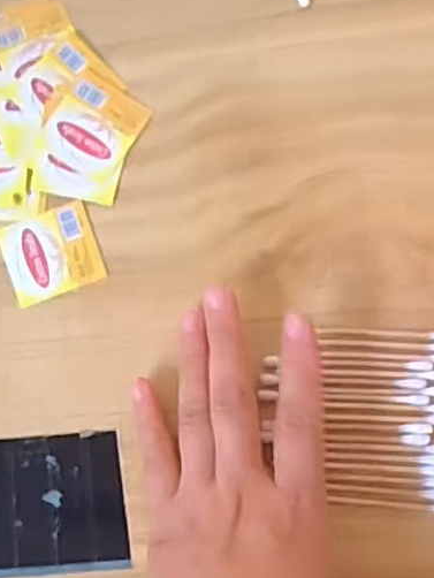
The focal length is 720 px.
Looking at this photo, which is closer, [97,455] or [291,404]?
[291,404]

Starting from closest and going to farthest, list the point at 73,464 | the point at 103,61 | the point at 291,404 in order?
the point at 291,404, the point at 73,464, the point at 103,61

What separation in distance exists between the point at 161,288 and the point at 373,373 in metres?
0.100

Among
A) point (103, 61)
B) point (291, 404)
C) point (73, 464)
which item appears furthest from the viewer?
point (103, 61)

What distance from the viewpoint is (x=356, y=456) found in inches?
11.83

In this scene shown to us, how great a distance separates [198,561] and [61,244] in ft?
0.507

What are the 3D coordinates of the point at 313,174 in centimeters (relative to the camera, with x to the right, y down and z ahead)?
(4.3, -5.1, 32.7)

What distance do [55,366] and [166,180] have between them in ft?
0.325

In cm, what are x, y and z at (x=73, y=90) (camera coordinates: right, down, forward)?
(-6.8, -9.3, 34.1)

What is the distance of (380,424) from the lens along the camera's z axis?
30.4 centimetres

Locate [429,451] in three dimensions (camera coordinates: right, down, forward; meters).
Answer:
(0.090, 0.069, 0.303)

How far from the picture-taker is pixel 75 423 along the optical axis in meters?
0.316

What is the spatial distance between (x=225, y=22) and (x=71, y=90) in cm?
7.8

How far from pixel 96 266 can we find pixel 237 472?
4.54 inches

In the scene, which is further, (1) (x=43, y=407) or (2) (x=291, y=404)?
(1) (x=43, y=407)

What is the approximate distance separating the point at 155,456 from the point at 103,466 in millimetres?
30

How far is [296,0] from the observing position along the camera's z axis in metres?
0.344

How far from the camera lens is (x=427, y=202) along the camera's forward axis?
321 millimetres

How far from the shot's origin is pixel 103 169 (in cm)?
33.4

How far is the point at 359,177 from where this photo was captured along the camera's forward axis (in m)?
0.326

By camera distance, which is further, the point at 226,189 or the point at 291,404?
the point at 226,189

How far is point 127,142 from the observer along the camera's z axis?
0.337 metres

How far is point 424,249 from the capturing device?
32.0 cm
